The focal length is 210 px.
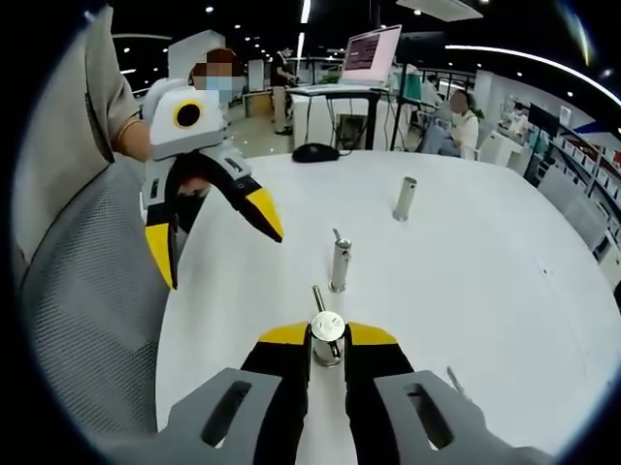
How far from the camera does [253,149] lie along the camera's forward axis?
2752 millimetres

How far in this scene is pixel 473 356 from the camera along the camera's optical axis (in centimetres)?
13.7

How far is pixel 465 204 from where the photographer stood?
34.2cm

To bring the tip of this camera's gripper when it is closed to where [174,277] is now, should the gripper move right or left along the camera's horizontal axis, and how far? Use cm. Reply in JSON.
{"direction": "left", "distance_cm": 10.4}

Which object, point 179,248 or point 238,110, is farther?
point 238,110

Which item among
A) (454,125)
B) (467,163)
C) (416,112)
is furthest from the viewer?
(416,112)

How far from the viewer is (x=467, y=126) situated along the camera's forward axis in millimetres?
1428

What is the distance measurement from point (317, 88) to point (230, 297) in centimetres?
55.7

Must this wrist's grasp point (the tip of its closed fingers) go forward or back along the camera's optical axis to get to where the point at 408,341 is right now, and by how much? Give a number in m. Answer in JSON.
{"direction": "forward", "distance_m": 0.036}

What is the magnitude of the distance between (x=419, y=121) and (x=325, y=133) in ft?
5.561

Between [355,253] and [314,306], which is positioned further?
[355,253]

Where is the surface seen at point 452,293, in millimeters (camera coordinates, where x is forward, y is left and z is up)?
(198, -151, -68)

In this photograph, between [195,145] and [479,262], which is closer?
[195,145]

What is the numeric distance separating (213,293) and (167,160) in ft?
0.483

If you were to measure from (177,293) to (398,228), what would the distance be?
11.97 inches

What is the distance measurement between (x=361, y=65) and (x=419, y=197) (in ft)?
1.890

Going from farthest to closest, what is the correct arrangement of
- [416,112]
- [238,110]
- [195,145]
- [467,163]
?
[238,110] → [416,112] → [467,163] → [195,145]

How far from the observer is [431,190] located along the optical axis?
1.222ft

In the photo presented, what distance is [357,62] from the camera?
0.557 m

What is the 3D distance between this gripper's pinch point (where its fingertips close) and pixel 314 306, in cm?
6.7

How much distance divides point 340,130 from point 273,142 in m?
1.171

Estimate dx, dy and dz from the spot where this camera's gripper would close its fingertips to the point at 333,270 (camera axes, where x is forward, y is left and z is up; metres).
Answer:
(0.064, -0.006, 0.028)

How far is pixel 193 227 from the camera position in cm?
27.7

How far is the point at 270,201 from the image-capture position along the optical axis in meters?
0.165

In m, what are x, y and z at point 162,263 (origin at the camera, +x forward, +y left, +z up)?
(0.105, 0.106, -0.019)

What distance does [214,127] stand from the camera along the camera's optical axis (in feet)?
0.520

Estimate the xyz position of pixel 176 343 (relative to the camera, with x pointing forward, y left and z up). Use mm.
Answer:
(145, 147, -109)
